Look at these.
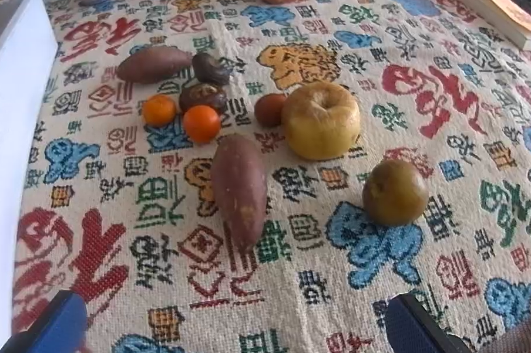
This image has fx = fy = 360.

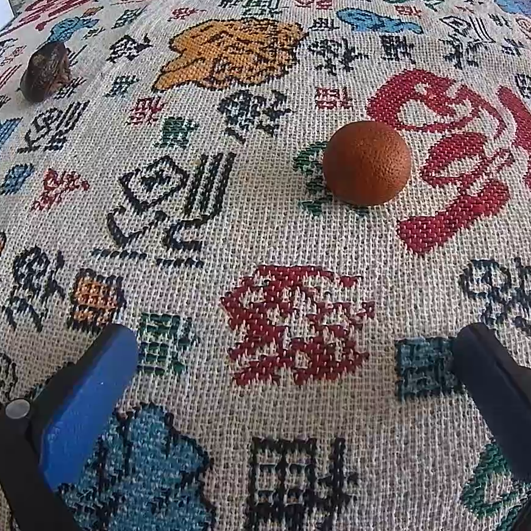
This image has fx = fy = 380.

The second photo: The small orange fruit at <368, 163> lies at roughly 4.9 in from the camera.
